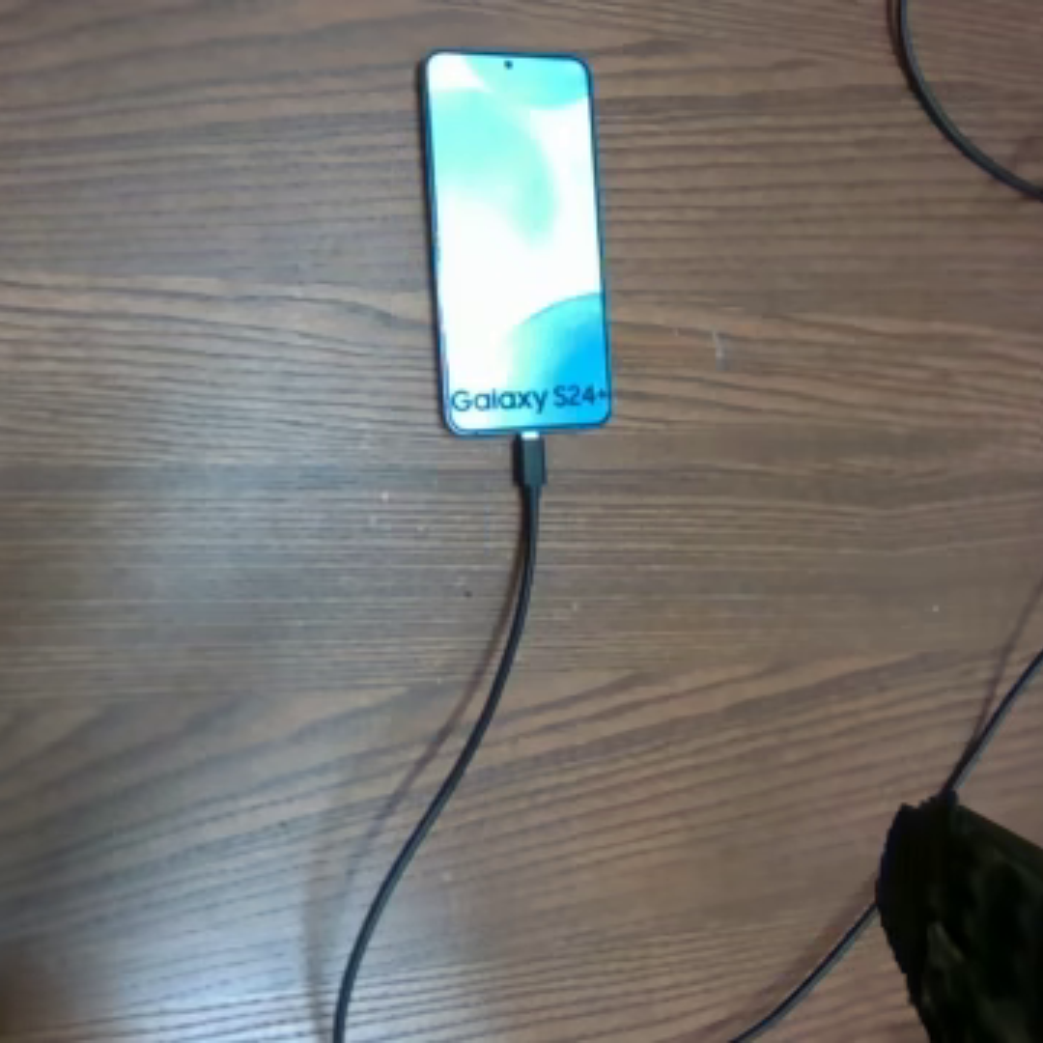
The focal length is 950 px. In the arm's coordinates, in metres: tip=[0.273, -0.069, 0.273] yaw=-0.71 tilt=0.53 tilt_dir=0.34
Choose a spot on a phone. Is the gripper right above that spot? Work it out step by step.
Phone: pixel (511, 117)
Where the gripper would land: (185, 609)
Gap right in the image ≈ 0.130 m
Gap up in the image ≈ 0.203 m
Image right, in the arm's axes = (cos(yaw), sin(yaw)) = (cos(-0.71), sin(-0.71)) = (0.758, -0.652)
Image up, in the arm's axes = (-sin(yaw), cos(yaw)) = (0.652, 0.758)
Move = gap right × image right + gap up × image up = 0.130 × (0.758, -0.652) + 0.203 × (0.652, 0.758) = (0.231, 0.069) m
Goal = tip + move = (0.273, -0.069) + (0.231, 0.069) = (0.504, 0.000) m
Distance to move = √(0.231² + 0.069²) = 0.241 m
Lined up (within 0.02 m)? 0.241 ≥ 0.02, so no
